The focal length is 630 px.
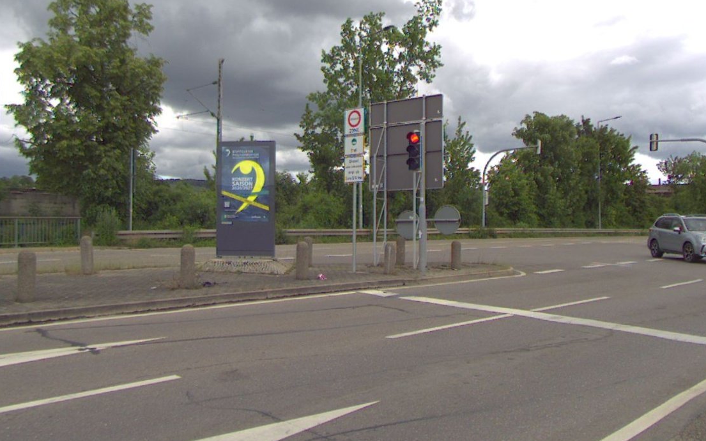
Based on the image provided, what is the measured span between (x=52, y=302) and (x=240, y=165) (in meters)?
6.80

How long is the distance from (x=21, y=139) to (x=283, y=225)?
11802 millimetres

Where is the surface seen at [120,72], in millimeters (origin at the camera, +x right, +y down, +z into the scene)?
(-9345, -5717, 24529)

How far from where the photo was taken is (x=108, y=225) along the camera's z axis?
22072 mm

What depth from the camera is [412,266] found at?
611 inches

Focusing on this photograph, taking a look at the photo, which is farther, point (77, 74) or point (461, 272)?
point (77, 74)

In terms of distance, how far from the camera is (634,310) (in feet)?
33.5

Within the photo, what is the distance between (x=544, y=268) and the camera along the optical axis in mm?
17322

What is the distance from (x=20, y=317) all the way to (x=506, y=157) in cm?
4876

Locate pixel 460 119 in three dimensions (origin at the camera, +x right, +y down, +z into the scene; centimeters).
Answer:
(797, -725, 4770)

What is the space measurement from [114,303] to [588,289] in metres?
8.99

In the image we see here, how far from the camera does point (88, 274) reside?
1180cm

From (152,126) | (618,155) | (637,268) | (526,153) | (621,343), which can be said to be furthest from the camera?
(618,155)

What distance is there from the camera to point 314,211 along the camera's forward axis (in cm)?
3333

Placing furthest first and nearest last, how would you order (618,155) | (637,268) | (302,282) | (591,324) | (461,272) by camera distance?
(618,155)
(637,268)
(461,272)
(302,282)
(591,324)

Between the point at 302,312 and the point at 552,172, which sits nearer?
the point at 302,312

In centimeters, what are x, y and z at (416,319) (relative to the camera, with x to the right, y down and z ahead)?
(87, 131, 881)

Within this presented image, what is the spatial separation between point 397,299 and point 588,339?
367 cm

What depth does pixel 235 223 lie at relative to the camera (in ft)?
48.0

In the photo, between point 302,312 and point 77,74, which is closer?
point 302,312

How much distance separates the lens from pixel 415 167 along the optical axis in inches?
606

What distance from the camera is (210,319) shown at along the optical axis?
8265mm

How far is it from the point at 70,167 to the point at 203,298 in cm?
1679
